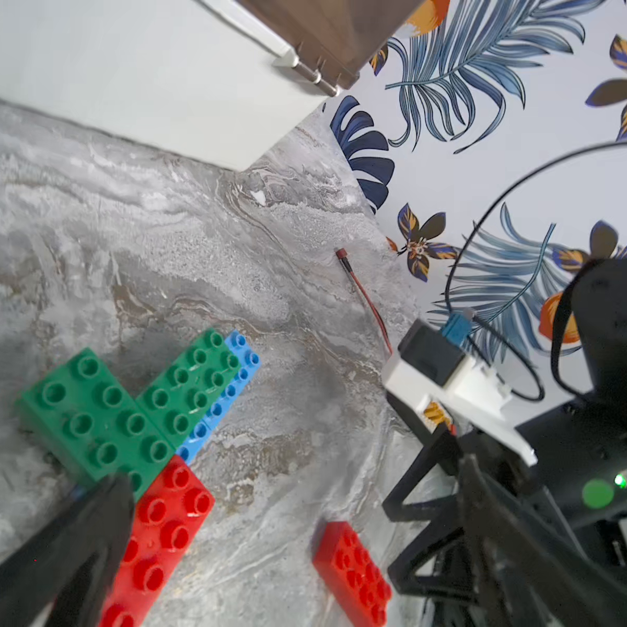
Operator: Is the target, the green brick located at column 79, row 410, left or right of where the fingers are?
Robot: Left.
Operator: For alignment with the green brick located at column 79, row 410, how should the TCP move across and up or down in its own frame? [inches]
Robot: Left 3.6 inches, down 0.8 inches.
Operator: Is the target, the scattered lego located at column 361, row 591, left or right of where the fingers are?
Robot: Right.
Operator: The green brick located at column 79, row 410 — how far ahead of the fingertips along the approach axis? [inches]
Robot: ~2.0 inches.
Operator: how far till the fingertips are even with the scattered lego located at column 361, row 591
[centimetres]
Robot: ~7.1 centimetres.
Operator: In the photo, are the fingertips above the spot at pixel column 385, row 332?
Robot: No.
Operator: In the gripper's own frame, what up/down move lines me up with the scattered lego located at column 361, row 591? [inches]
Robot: Down 7.8 inches.
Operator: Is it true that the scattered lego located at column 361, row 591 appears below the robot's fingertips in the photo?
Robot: Yes.
